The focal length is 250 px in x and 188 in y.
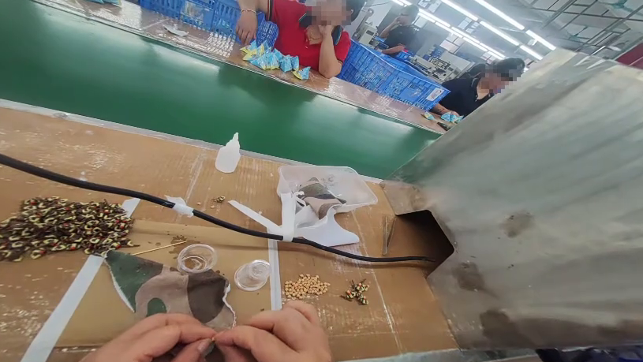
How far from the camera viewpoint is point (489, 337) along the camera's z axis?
342 millimetres

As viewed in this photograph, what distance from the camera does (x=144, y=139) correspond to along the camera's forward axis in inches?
15.15

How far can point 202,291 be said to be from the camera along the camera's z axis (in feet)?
0.84

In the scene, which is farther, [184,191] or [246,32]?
[246,32]

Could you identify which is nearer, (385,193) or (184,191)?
(184,191)

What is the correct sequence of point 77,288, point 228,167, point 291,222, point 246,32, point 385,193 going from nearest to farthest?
1. point 77,288
2. point 291,222
3. point 228,167
4. point 385,193
5. point 246,32

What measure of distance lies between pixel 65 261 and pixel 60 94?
875mm

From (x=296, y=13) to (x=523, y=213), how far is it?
1.33 meters

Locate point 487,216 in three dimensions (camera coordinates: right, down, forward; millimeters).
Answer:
(239, 68, 385)

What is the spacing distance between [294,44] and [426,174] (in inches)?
42.70

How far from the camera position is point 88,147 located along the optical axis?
12.99 inches

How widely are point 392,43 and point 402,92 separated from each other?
244.1 centimetres

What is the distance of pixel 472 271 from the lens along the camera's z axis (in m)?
0.38

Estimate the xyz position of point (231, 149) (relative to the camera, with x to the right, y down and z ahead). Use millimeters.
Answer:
(-141, -66, 379)

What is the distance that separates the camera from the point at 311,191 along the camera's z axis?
39.7 cm

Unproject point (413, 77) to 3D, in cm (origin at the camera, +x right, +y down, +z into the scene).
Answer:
(51.3, -77.0, 144.0)

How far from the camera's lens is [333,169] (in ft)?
1.62

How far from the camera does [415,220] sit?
1.784ft

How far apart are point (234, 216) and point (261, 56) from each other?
896 mm

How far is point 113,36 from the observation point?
706 millimetres

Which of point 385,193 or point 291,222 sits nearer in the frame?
point 291,222

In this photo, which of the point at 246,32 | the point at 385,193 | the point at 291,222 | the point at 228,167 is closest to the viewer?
the point at 291,222

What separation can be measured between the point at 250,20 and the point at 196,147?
90.7 centimetres
